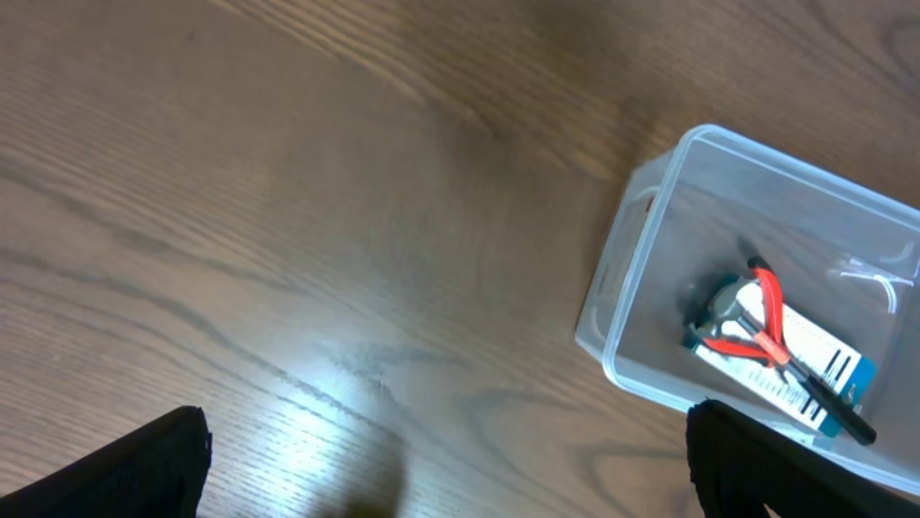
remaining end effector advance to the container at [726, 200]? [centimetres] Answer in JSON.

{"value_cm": 32.2}

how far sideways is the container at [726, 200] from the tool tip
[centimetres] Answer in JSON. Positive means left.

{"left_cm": -23.3}

